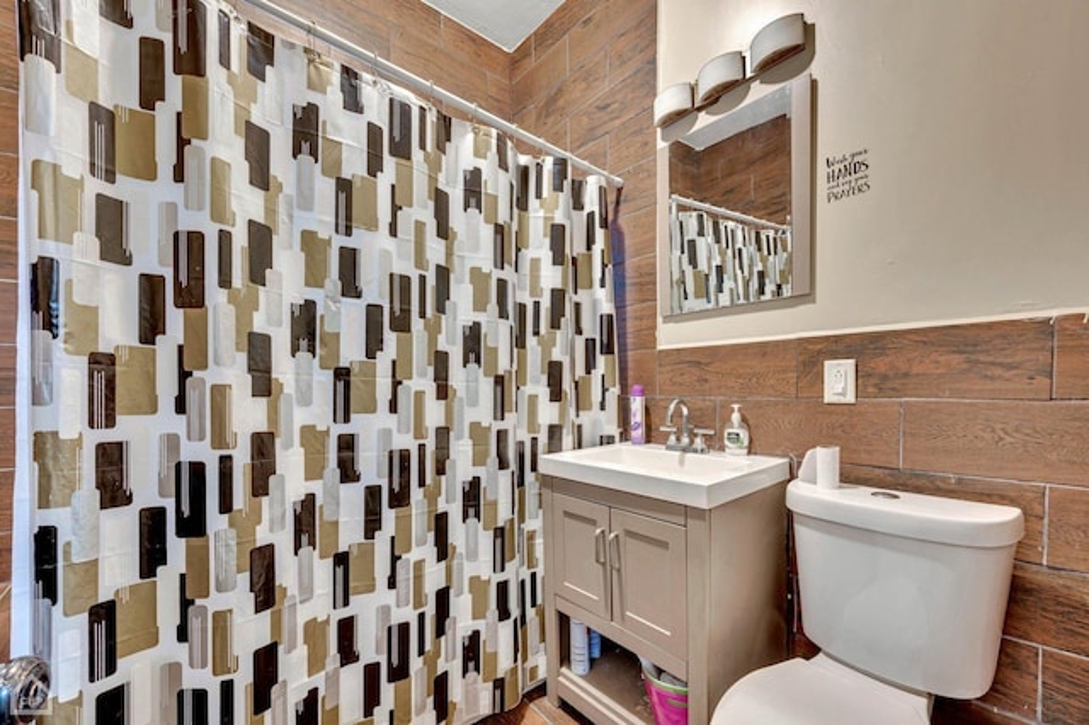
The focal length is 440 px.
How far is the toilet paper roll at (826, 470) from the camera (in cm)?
108.0
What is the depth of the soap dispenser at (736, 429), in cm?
140.0
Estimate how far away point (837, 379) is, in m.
1.20
